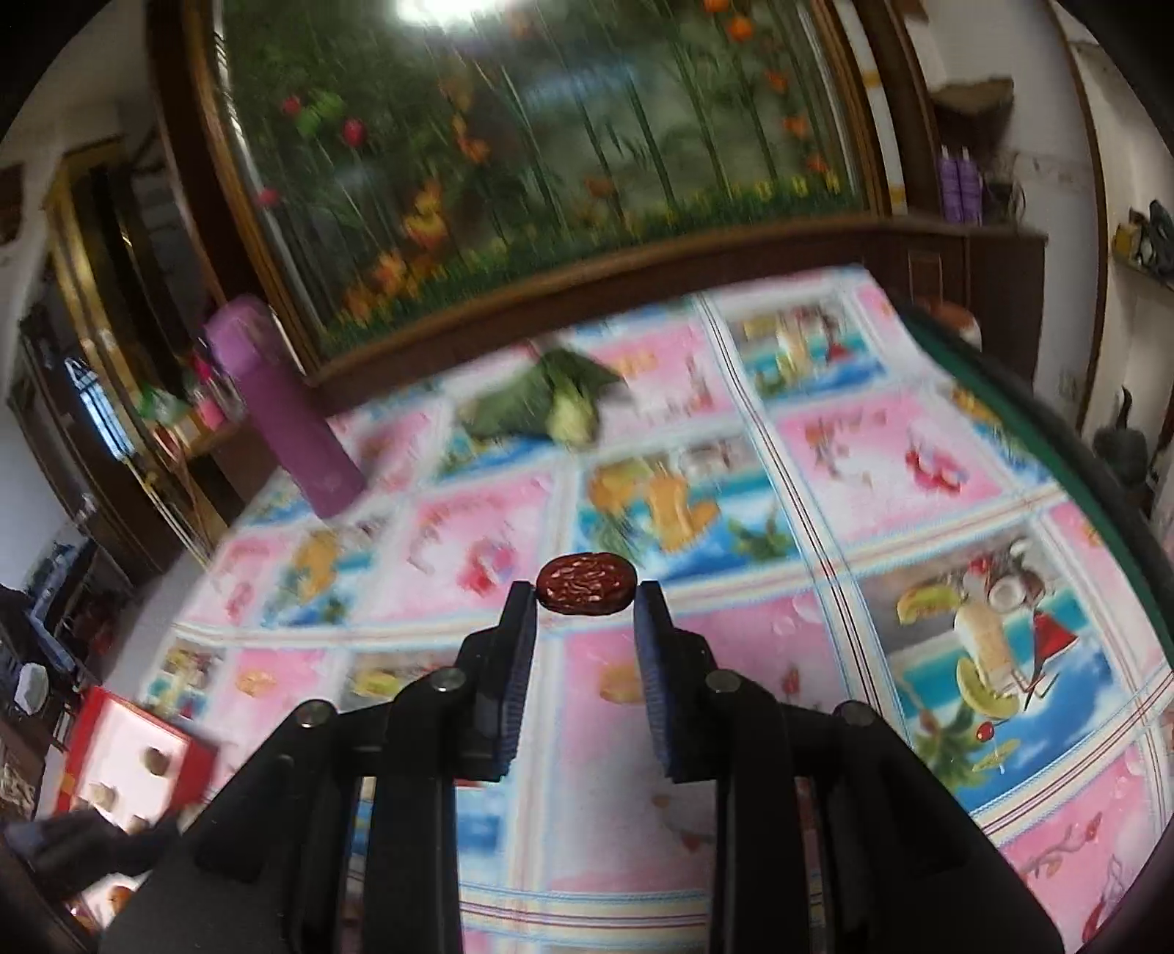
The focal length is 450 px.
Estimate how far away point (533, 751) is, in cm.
17.2
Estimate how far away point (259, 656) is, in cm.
26.9
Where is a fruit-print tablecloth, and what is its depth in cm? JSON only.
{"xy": [918, 454], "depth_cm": 23.1}
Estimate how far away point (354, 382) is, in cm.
129.2
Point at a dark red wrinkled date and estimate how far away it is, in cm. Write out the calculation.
Position in the image: (584, 583)
Edge pixels: (535, 584), (637, 584)
Apparent size = 637 − 535 = 102 px
True size ≈ 2.8 cm
Depth = focal length × true size ÷ apparent size = 450 × 2.8 ÷ 102 = 12.4 cm
